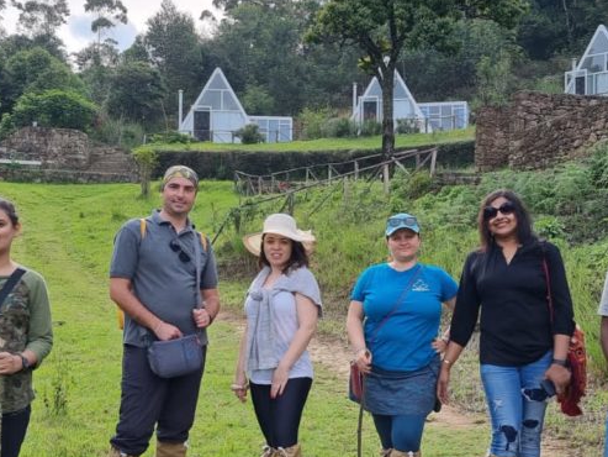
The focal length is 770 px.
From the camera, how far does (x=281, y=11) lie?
175 feet

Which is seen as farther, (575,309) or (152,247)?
(575,309)

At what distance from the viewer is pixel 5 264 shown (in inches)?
120

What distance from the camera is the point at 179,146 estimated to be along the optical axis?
34.9 m

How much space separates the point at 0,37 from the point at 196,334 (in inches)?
2562

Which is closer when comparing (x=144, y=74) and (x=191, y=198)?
(x=191, y=198)

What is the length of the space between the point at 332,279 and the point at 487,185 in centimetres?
366

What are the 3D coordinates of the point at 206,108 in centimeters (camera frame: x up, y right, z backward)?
(648, -522, -4197)

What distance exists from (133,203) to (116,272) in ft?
67.7

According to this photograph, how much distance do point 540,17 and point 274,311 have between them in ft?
146

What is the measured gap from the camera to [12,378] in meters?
2.96

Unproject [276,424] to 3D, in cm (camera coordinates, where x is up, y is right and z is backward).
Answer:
(-91, -12, -354)

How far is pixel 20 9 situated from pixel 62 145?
3335 centimetres

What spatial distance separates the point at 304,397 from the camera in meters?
3.64

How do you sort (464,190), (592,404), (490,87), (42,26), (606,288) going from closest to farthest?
(606,288), (592,404), (464,190), (490,87), (42,26)

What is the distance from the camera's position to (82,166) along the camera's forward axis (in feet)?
114

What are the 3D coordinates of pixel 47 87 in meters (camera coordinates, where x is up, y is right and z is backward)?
(7.85, -14.25, -43.73)

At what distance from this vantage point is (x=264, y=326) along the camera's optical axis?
363cm

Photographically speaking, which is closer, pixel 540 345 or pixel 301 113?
pixel 540 345

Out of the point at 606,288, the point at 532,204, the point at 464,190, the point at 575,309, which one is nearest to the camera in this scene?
the point at 606,288

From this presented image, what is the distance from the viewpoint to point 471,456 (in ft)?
16.7

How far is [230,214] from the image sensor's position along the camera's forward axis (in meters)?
15.0

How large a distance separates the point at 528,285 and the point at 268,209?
476 inches
